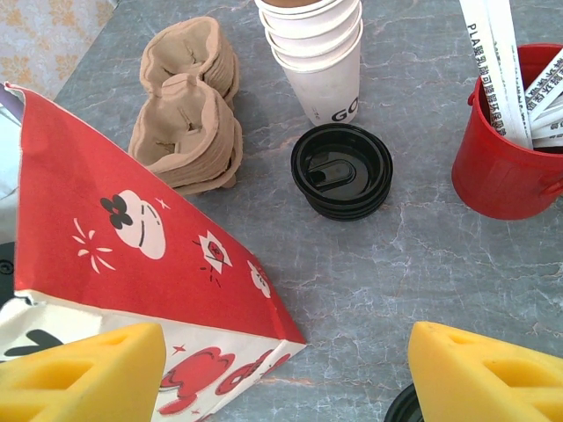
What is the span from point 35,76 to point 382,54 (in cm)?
61.4

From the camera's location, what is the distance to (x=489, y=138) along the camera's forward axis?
0.241 meters

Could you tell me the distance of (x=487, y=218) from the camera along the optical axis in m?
0.320

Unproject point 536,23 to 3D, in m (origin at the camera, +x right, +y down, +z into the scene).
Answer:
(0.286, -0.210, 0.388)

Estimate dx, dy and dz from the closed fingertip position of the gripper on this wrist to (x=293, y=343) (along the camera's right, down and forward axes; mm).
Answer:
(7, 77, 192)

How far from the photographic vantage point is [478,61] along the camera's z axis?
240mm

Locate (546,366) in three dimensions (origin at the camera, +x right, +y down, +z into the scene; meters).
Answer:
(0.051, 0.031, 0.066)

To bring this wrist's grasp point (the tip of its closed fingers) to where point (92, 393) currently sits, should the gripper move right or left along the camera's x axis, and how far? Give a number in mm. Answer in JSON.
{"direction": "left", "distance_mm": 34}

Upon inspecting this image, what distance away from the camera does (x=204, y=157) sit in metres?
0.324

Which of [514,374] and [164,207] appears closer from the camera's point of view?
[514,374]

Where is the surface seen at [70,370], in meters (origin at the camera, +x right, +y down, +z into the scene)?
(-0.044, 0.034, 0.070)

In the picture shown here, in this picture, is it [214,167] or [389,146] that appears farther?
[389,146]

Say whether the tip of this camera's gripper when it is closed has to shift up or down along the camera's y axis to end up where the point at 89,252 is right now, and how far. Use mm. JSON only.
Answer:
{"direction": "up", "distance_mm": 18}

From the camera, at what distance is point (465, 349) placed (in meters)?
0.072

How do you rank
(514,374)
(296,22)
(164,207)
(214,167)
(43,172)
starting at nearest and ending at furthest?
(514,374) < (43,172) < (164,207) < (296,22) < (214,167)

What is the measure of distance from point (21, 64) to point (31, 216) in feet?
2.198

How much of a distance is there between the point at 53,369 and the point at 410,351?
85mm

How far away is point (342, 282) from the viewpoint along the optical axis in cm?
33.4

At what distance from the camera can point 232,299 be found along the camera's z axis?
0.225 m

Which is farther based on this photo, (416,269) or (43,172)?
(416,269)

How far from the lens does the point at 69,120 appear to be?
0.552 ft

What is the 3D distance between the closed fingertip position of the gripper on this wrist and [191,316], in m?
0.091

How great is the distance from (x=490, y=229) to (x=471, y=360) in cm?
29.2

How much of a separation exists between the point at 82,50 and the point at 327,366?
72.7 cm

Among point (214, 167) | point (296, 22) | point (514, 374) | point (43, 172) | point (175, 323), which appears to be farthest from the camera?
point (214, 167)

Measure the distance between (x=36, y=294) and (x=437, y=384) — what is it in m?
0.113

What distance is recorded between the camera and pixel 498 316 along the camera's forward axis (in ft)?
0.942
